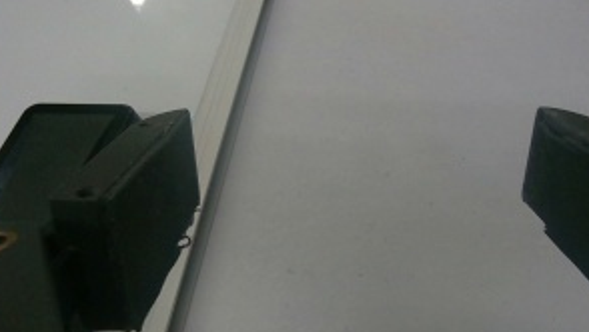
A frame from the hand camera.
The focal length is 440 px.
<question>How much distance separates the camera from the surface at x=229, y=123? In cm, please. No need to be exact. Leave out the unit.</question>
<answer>21</answer>
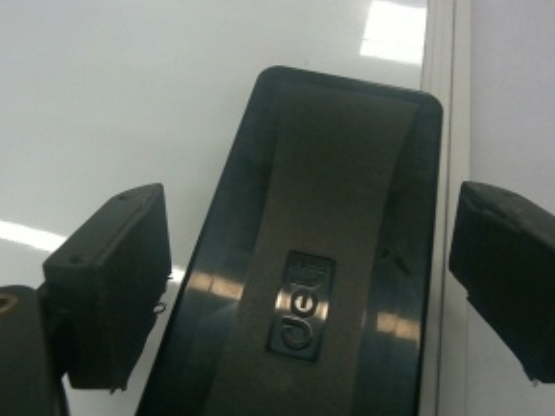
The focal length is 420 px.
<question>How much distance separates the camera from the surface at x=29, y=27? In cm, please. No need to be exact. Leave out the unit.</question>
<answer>17</answer>
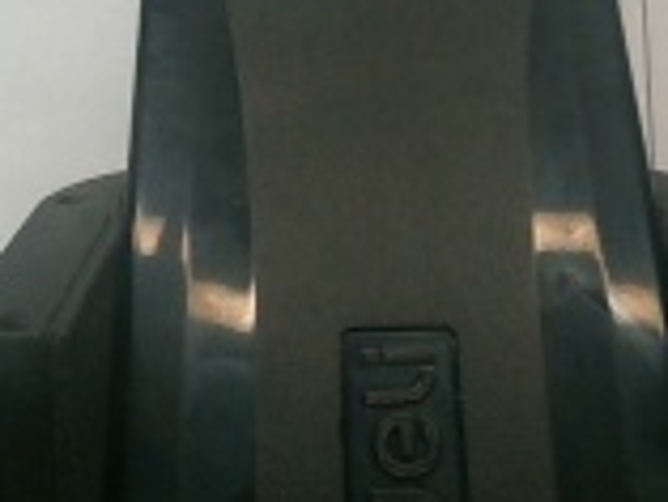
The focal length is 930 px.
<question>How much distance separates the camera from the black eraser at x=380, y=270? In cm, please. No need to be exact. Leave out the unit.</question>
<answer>8</answer>
